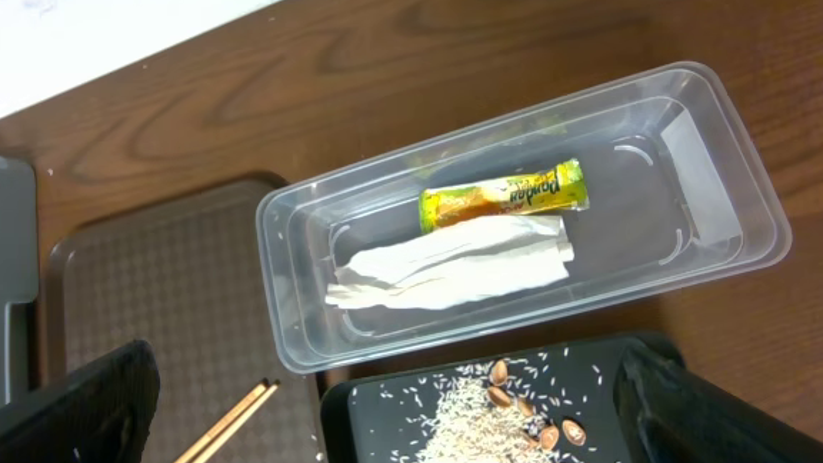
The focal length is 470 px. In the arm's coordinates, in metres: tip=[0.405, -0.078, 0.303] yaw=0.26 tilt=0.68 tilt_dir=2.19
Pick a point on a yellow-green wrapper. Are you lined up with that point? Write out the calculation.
Yellow-green wrapper: at (550, 189)
Going straight down, the gripper lands at: (479, 328)
Gap right in the picture ≈ 0.060 m
Gap up in the picture ≈ 0.107 m
Picture right, in the arm's axes = (cos(yaw), sin(yaw)) = (cos(0.26), sin(0.26)) = (0.966, 0.257)
Picture up, in the arm's axes = (-sin(yaw), cos(yaw)) = (-0.257, 0.966)
Move = gap right * picture right + gap up * picture up = 0.060 * (0.966, 0.257) + 0.107 * (-0.257, 0.966) = (0.030, 0.119) m
New position = tip + move = (0.405, -0.078) + (0.030, 0.119) = (0.435, 0.041) m
Distance to move = sqrt(0.030^2 + 0.119^2) = 0.123 m
Lined up (within 0.02 m)? 0.123 >= 0.02, so no
